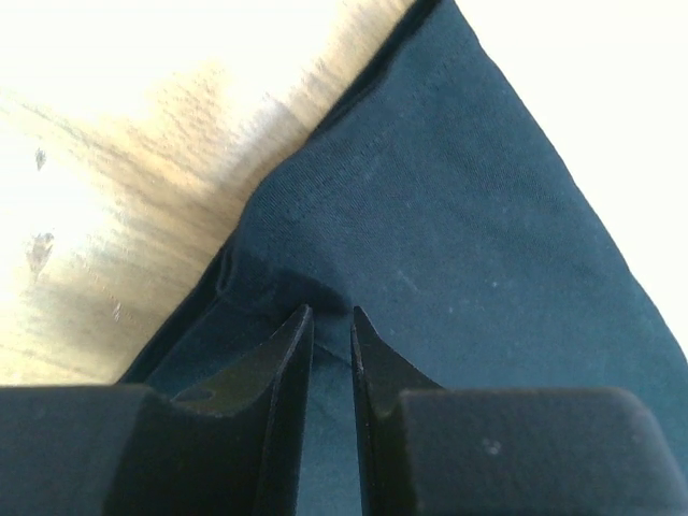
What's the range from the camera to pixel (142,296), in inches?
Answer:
~5.1 in
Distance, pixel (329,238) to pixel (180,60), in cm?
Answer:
~6.7 cm
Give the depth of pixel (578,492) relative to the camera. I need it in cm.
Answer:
~2.9 cm
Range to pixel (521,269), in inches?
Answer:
~7.1 in
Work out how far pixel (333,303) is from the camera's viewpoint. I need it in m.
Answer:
~0.152 m
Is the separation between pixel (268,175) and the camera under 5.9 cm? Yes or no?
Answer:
no
